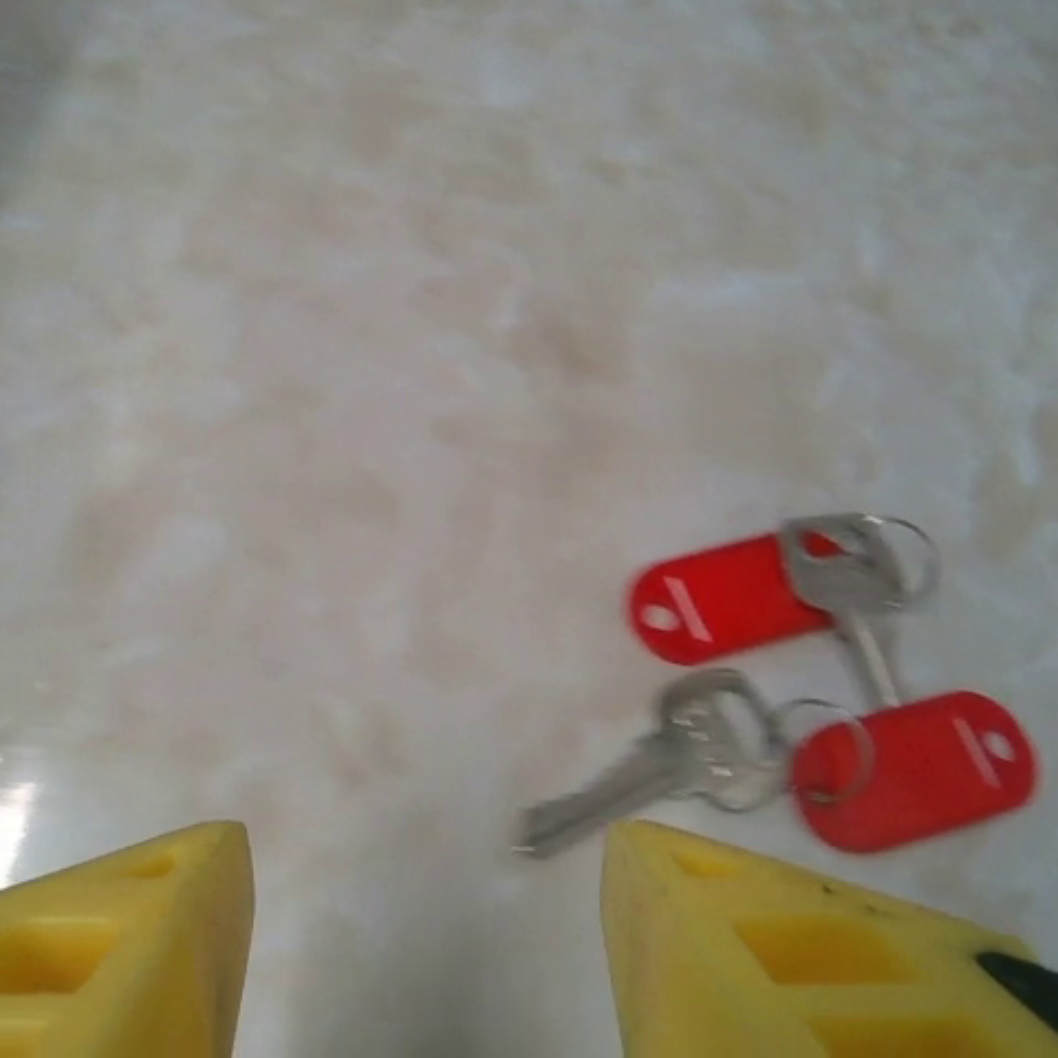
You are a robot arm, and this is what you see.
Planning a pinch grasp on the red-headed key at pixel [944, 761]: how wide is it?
Somewhere near 2.2cm.
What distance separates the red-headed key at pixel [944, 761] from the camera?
Estimated at 15.6cm.
